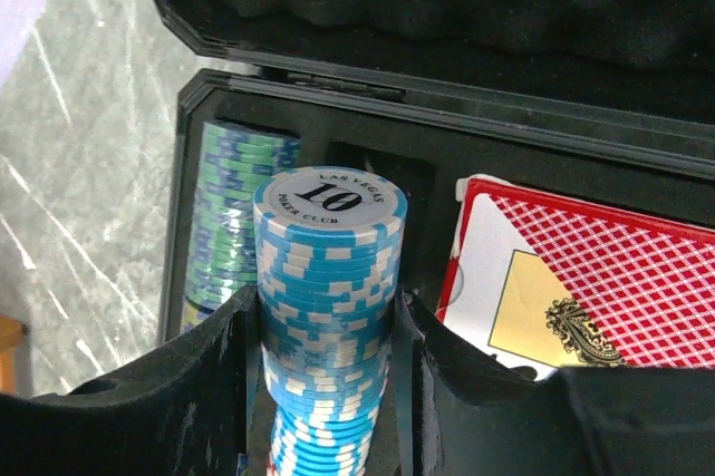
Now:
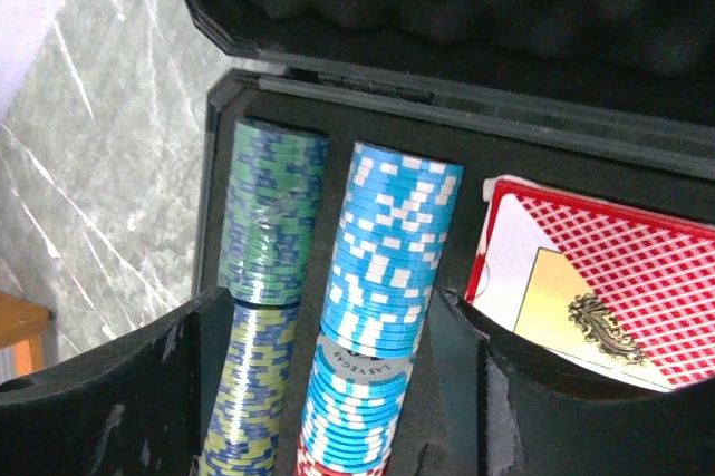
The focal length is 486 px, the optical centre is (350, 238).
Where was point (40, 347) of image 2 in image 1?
[13, 361]
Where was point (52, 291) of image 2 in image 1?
[27, 304]
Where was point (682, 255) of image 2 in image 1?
[663, 256]
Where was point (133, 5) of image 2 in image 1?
[112, 11]
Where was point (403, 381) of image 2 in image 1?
[375, 394]
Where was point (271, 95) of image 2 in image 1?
[242, 95]
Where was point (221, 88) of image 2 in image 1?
[192, 89]
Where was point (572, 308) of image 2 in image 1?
[550, 314]
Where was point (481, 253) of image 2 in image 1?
[454, 256]
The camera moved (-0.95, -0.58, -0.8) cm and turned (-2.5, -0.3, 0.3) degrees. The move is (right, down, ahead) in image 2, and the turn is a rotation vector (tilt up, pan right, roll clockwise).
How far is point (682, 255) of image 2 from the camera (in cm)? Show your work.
Match in image 1: (663, 256)
Lens distortion: small
Without the rotation = (663, 256) rotated by (2.5, 0.3, -0.3) degrees = (666, 233)
Shift in y = 233 - 255 = -22 px
Pixels from centre = 233 - 238 = -5 px
Depth = (focal length × move down - pixels from centre × move ahead) / shift = (486 × (-0.58) - (-5) × (-0.8)) / (-22) = (-281.88 - 4) / (-22) = -285.88 / (-22) = 13.0 cm
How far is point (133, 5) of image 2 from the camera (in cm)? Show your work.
Match in image 1: (112, 11)
Lens distortion: small
Without the rotation = (112, 11) rotated by (2.5, 0.3, -0.3) degrees = (109, -13)
Shift in x = 109 - 133 = -24 px
Pixels from centre = 109 - 350 = -241 px
Depth = (focal length × move right - pixels from centre × move ahead) / shift = (486 × (-0.95) - (-241) × (-0.8)) / (-24) = (-461.7 - 192.8) / (-24) = -654.5 / (-24) = 27.3 cm
